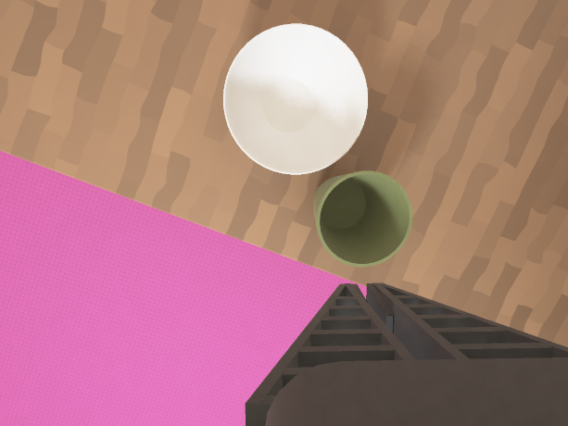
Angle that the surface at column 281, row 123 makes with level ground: 0 degrees
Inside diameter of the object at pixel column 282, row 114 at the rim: 13.3 centimeters
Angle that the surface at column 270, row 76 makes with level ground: 43 degrees
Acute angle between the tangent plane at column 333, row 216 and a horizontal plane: 0 degrees
